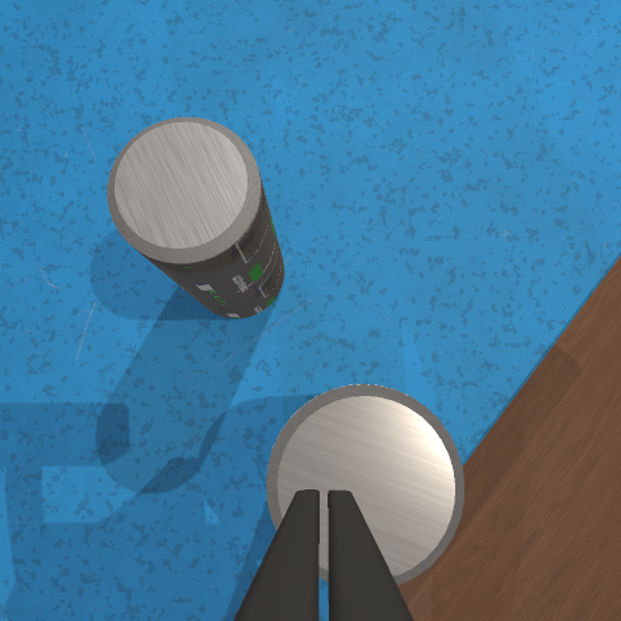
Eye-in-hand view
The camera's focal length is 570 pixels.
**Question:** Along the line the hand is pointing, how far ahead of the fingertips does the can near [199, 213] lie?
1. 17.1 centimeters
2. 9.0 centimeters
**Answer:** 2

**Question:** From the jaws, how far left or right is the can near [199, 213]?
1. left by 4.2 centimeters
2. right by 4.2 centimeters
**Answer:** 1

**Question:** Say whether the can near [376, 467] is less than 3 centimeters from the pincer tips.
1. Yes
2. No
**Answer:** 2

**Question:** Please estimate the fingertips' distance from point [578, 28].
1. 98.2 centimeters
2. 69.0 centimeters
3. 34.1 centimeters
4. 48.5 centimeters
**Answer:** 3

